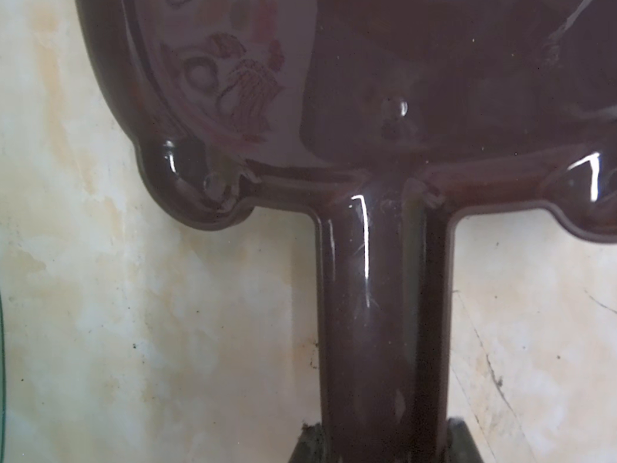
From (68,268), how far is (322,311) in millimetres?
126

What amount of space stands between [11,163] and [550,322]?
0.650 feet

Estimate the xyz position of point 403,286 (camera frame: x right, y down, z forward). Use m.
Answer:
(0.021, 0.011, 0.083)

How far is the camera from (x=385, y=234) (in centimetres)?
8.4

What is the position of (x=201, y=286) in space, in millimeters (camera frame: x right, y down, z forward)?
(-36, 18, 149)

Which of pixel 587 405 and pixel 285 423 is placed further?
pixel 285 423

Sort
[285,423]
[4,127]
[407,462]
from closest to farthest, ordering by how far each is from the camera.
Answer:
[407,462]
[285,423]
[4,127]

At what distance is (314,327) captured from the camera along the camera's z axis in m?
0.135

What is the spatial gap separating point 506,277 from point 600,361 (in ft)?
0.116

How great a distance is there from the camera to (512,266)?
0.106m

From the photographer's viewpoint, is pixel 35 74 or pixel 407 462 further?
pixel 35 74

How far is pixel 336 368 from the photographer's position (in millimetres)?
85

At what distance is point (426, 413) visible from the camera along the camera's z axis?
0.265ft

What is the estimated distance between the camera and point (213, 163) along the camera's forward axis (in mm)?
102

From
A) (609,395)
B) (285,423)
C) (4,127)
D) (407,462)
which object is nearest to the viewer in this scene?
(407,462)

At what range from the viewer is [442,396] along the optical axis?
8.1 centimetres

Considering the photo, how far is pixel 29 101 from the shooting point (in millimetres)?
162

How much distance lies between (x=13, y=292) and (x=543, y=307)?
0.664 feet

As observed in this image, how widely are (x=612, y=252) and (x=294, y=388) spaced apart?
4.30 inches

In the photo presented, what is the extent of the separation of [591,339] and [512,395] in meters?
0.029

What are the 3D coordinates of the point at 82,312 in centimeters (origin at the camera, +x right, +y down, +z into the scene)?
(-8.6, 2.9, 17.3)

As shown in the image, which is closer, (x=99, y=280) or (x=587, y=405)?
(x=587, y=405)

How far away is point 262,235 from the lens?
0.136 meters
